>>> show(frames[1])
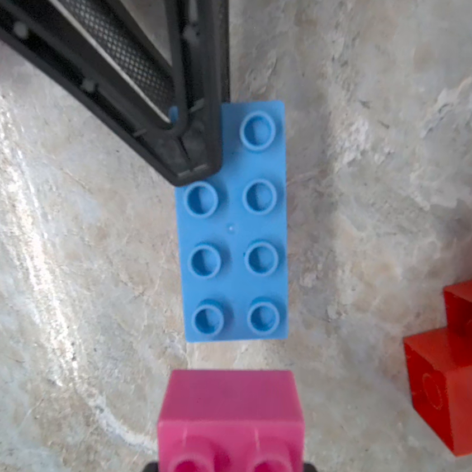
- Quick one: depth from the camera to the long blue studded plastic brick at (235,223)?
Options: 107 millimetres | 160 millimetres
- 107 millimetres
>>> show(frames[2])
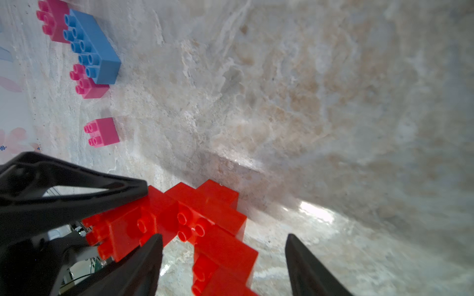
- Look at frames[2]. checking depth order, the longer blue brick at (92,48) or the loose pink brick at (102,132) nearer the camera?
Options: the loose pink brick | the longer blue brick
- the longer blue brick
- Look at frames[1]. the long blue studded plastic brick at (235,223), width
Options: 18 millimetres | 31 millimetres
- 31 millimetres
